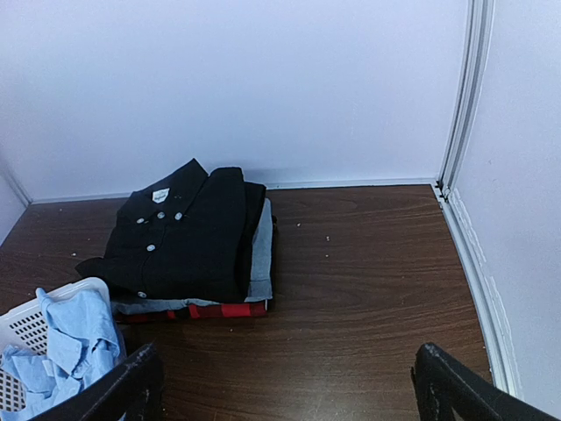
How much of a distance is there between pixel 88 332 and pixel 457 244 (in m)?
0.551

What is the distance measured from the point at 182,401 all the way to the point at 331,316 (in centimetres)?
23.2

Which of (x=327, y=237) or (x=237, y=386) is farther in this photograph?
(x=327, y=237)

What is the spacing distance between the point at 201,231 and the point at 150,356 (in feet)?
1.020

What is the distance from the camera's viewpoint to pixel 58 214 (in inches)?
24.74

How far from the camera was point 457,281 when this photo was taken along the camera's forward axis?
0.392 meters

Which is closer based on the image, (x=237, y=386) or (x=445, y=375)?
(x=445, y=375)

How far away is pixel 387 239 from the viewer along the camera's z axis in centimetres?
47.1

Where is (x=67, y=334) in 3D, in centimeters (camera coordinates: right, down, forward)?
(-27.6, 16.0, 28.5)

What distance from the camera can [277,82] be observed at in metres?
0.474

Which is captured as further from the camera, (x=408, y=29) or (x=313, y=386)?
(x=408, y=29)

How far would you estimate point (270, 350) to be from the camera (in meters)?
0.360

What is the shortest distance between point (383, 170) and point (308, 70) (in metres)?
0.253

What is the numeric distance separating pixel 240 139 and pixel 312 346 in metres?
0.386

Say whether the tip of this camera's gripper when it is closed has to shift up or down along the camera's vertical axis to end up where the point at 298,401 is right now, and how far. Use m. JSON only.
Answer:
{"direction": "down", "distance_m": 0.177}

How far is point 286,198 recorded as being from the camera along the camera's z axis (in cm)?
57.1

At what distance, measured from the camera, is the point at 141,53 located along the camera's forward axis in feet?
1.435

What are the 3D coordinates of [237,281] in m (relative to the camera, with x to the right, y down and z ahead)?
(-0.053, 0.082, 0.328)

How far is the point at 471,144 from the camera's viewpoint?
466 millimetres

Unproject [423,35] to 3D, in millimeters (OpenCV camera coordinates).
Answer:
(225, -280, 389)

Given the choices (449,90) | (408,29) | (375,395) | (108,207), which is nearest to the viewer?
(375,395)

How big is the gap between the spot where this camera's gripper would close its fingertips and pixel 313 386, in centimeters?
28.1

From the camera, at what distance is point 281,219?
53.2 cm

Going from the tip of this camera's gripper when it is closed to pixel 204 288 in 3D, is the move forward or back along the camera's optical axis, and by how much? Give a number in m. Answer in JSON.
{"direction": "forward", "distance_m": 0.237}

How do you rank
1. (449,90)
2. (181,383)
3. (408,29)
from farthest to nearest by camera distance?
(449,90) → (408,29) → (181,383)

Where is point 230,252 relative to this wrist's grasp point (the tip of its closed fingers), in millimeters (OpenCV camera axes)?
(-67, -3, 254)

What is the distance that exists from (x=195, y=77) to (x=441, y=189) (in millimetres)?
532
